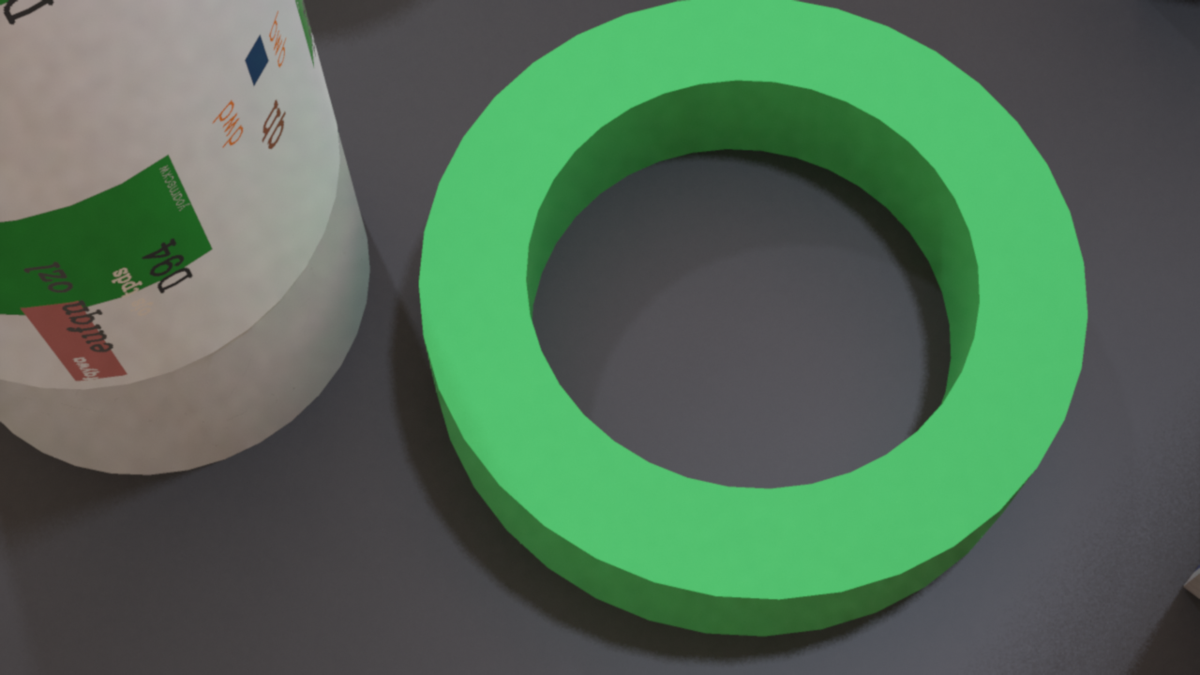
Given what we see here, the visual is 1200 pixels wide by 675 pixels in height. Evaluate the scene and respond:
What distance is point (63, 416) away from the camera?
10.28 inches

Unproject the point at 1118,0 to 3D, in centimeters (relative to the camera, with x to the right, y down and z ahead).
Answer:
(10.3, -6.7, 32.7)

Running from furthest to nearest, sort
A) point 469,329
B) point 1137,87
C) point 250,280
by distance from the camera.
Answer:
point 1137,87 → point 469,329 → point 250,280

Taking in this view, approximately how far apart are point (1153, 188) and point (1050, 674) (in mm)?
96

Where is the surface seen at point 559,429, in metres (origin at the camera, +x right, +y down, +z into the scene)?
(-0.007, 0.015, 0.264)

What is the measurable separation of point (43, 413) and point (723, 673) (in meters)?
0.12

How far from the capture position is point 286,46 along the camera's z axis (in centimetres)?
22.2

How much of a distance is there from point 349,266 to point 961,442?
0.11 metres

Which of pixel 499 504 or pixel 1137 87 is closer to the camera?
pixel 499 504

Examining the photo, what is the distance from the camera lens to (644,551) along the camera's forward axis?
10.08 inches

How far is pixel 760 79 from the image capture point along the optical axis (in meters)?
0.29

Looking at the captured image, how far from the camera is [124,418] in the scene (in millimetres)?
262

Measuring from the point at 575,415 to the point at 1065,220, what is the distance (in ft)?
0.30

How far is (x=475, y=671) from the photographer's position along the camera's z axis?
27.2 cm

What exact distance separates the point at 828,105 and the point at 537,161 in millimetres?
53

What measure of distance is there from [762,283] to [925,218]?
3.2cm

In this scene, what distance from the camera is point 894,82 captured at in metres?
0.29

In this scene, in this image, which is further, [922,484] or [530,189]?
[530,189]

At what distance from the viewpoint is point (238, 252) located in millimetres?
235

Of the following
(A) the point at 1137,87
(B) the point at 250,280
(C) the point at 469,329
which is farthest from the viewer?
(A) the point at 1137,87

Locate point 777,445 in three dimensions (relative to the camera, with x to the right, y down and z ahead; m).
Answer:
(0.031, 0.019, 0.289)

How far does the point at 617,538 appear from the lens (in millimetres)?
257

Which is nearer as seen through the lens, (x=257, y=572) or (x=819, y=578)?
(x=819, y=578)
